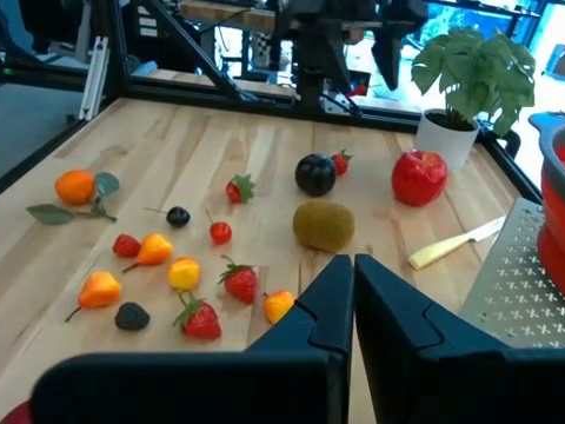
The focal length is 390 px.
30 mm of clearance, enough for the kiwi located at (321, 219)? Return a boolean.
false
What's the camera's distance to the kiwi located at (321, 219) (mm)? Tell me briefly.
The estimated depth of the kiwi located at (321, 219) from the camera is 432 mm.
